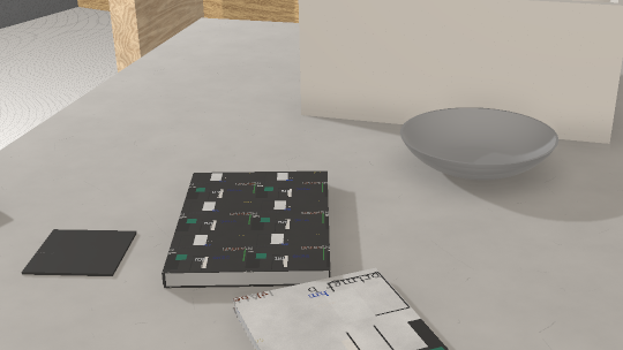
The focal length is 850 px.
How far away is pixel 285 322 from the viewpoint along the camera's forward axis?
68.1 cm

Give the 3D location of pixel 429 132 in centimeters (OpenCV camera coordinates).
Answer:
(14.3, -5.1, 103.1)

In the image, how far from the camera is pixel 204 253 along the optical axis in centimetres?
77.5

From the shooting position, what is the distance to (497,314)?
0.702 metres

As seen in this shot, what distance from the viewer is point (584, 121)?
1.042m

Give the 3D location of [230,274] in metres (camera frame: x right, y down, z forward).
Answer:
(-0.072, 0.088, 0.749)

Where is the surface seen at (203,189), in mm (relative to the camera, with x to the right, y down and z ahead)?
(-114, 16, 903)

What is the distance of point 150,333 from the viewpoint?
0.689 m

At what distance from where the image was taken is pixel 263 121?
3.718 ft

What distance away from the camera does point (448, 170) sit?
0.923m

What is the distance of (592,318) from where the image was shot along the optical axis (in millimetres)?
694

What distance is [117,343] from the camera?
2.222ft
